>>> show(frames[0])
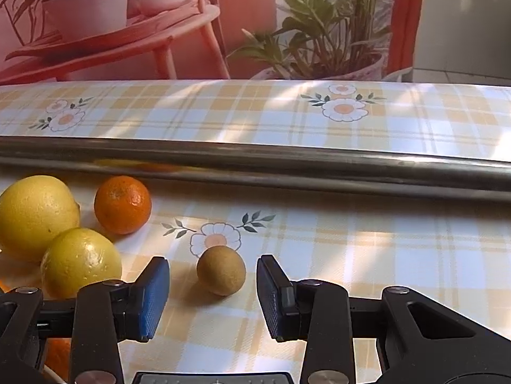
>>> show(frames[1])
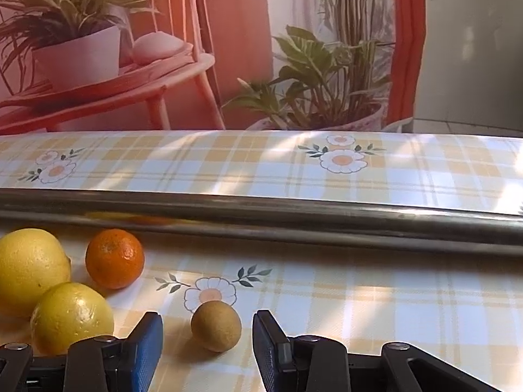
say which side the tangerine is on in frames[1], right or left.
Left
